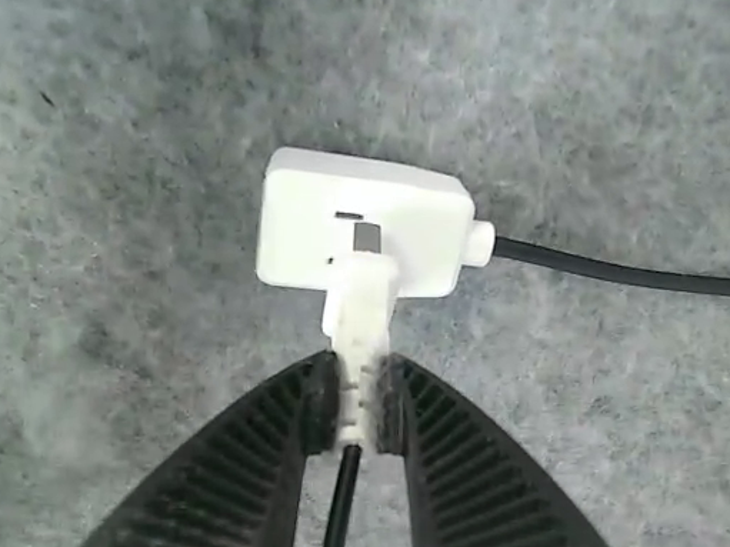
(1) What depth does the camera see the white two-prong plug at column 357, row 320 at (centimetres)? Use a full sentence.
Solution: In camera coordinates, the white two-prong plug at column 357, row 320 has a depth of 14.0 centimetres.
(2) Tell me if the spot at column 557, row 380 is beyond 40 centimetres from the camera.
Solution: No.
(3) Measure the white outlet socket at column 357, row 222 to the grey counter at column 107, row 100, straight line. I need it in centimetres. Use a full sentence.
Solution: The white outlet socket at column 357, row 222 and the grey counter at column 107, row 100 sit about 7.2 centimetres from each other.
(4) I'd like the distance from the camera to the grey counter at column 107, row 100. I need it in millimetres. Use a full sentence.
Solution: The grey counter at column 107, row 100 has a depth from the camera of 164 millimetres.
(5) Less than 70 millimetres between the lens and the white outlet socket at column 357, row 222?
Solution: No.
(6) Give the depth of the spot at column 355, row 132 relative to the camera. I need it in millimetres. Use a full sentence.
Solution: From the lens, the spot at column 355, row 132 is about 162 millimetres away.
